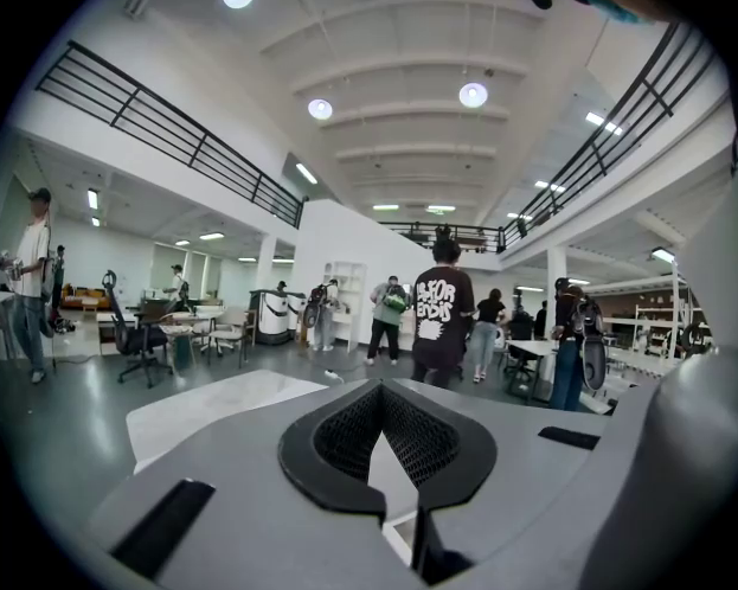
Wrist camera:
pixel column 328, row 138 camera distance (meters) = 4.37
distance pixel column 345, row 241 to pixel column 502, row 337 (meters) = 3.88
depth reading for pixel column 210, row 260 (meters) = 5.71
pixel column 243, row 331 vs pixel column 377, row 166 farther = pixel column 377, row 166
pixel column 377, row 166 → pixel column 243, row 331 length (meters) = 6.21
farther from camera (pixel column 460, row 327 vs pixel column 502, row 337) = pixel column 502, row 337
